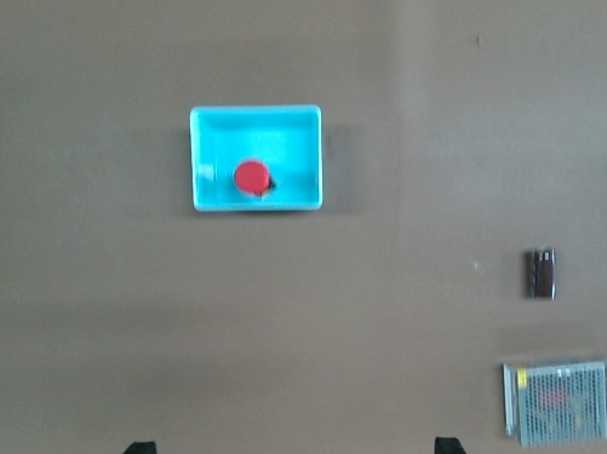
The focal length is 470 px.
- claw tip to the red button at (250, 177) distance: 0.393 m
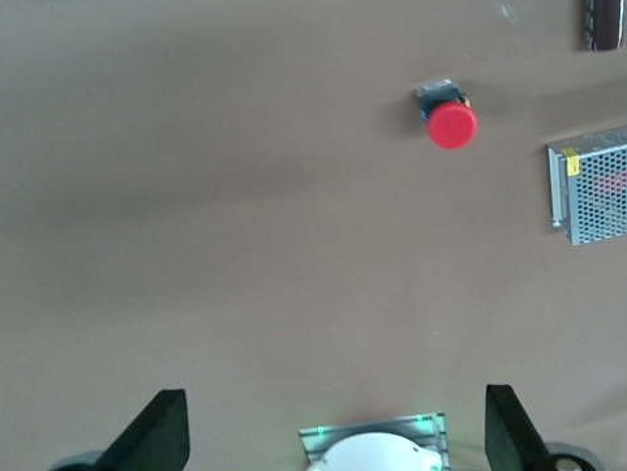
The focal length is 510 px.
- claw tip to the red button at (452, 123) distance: 0.275 m
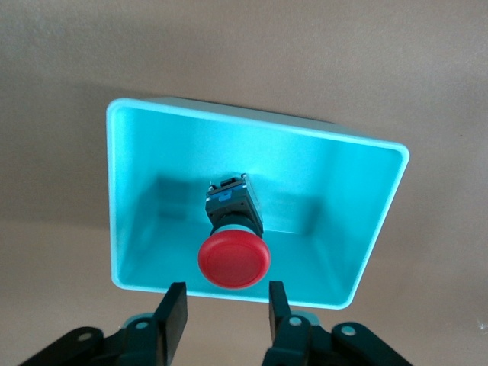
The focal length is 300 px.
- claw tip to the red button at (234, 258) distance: 0.026 m
